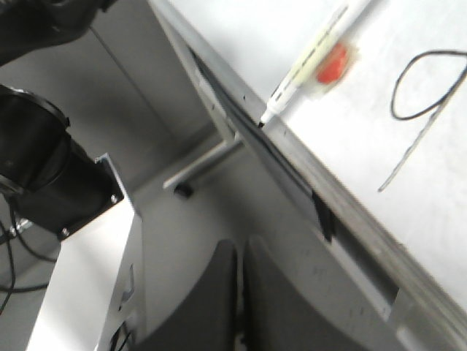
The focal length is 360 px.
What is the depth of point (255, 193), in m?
1.339
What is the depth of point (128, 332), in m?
0.497
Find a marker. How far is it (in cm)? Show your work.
Location: (344, 16)
Endpoints: (302, 53), (318, 66)
Apparent span = sqrt((318 - 302)**2 + (66 - 53)**2) = 21 px
Physical span ~ 1.4 cm
Depth = focal length * physical span / apparent span = 360 * 1.4 / 21 = 24.0 cm
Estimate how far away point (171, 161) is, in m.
1.473
